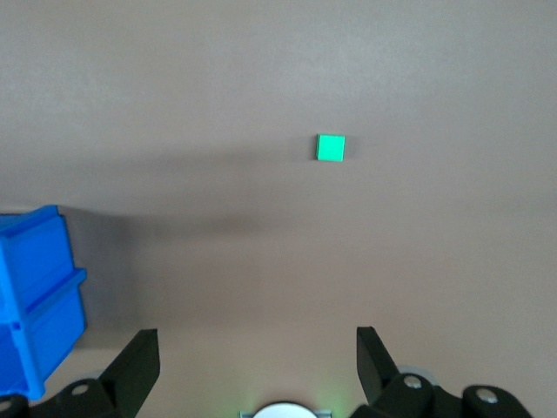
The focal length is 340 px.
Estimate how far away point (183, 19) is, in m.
0.46
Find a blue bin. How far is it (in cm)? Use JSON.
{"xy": [41, 311], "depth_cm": 48.1}
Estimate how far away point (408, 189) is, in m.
0.52
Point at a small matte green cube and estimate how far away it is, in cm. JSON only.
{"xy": [329, 144], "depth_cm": 48.1}
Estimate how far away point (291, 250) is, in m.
0.56
